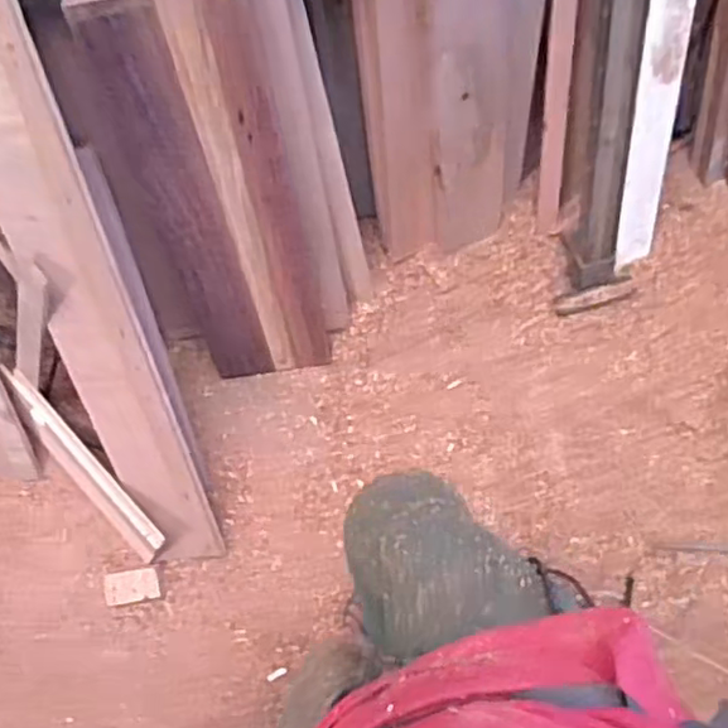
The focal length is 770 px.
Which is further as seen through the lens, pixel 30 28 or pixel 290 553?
pixel 290 553

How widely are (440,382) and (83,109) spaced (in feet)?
2.582

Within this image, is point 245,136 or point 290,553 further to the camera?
point 290,553

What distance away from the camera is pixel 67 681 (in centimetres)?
155.2

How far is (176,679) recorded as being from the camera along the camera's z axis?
1492 mm

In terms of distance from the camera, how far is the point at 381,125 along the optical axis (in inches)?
51.05

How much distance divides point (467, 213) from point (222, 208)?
1.535 ft

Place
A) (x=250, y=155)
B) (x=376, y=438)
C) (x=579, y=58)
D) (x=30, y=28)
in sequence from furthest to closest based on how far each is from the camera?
(x=376, y=438) > (x=579, y=58) > (x=250, y=155) > (x=30, y=28)

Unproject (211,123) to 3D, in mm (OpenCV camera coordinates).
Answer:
(-219, -328, 1139)

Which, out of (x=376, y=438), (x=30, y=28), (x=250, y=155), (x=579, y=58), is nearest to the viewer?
(x=30, y=28)

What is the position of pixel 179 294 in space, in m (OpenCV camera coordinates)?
(-0.335, -0.114, 1.401)

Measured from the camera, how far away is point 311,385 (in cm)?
157.5

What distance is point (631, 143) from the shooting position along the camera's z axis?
4.569 feet

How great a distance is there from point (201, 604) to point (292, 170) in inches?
33.86

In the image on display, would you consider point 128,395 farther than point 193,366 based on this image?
No

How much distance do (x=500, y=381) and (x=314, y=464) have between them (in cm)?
40.7

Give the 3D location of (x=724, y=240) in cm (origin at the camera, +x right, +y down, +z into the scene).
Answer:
(70.0, -22.6, 159.9)

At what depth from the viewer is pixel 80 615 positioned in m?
1.570

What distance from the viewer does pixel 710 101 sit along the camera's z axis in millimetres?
1483

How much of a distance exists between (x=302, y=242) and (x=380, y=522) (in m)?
0.699

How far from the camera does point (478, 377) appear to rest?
154.6 centimetres

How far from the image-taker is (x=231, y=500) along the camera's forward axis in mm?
1556

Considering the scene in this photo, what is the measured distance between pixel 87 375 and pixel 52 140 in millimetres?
379
